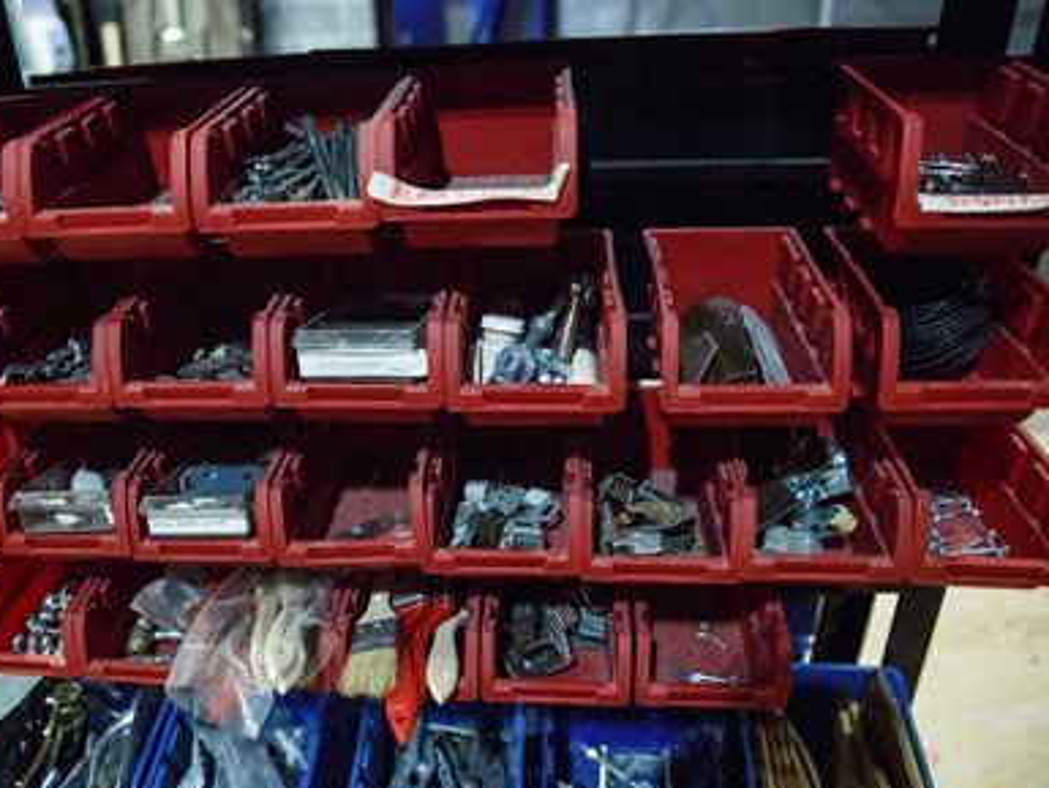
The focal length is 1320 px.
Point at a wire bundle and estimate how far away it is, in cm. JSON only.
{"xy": [946, 331], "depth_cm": 75.4}
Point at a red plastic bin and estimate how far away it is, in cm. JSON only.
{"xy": [1004, 361], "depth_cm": 74.8}
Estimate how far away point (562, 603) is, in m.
0.89
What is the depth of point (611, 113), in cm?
85.3
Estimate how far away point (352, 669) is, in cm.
82.3
